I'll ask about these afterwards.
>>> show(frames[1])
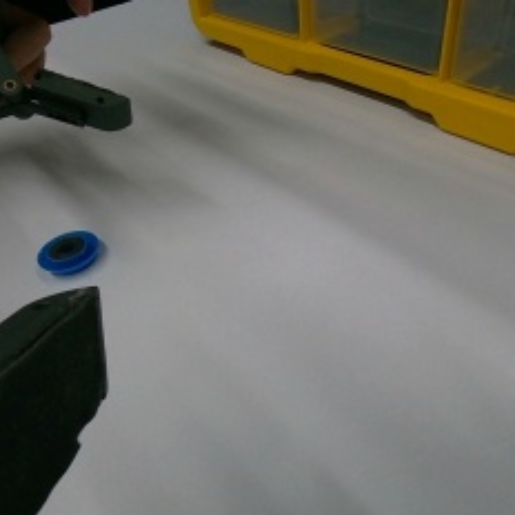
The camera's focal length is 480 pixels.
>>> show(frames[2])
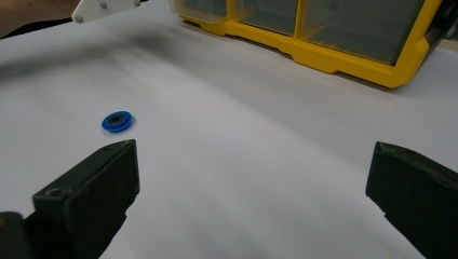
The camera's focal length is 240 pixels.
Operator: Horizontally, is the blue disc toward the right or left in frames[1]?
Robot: Left
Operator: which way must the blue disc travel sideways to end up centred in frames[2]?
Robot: Right
